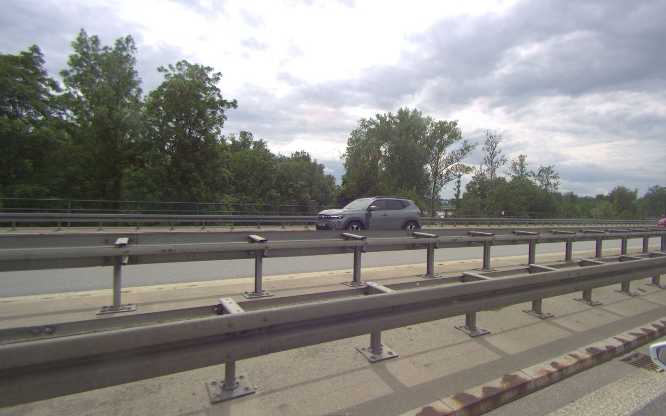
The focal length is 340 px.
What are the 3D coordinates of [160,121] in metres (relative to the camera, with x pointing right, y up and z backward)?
(-11.13, 5.41, -21.69)

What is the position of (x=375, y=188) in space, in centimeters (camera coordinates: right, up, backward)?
(382, 206, -3281)

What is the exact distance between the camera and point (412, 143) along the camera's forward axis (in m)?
63.5

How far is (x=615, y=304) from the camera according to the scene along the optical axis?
492cm

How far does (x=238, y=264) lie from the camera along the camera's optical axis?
238 inches

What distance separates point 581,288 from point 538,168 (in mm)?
74112

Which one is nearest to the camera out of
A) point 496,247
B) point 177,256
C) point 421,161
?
point 177,256

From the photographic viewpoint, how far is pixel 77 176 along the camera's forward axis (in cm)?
2298

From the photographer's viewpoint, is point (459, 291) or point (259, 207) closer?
point (459, 291)

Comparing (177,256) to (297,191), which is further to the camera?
(297,191)

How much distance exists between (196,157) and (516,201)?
52.1m

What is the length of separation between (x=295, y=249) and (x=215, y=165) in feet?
71.8

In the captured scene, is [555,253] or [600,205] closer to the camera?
[555,253]

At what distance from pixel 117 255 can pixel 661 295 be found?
25.7 feet

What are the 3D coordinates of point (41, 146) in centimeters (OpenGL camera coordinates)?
(-1969, 414, -2283)

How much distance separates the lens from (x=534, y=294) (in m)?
3.79

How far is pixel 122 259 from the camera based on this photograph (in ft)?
10.3

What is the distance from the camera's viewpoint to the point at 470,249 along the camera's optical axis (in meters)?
9.09

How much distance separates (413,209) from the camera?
44.1ft

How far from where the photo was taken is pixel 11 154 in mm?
19412

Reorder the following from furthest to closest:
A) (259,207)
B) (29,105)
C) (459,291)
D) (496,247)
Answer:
(259,207) > (29,105) > (496,247) > (459,291)

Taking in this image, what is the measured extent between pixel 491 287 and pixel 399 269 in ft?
6.47

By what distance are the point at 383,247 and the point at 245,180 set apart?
31.7 metres
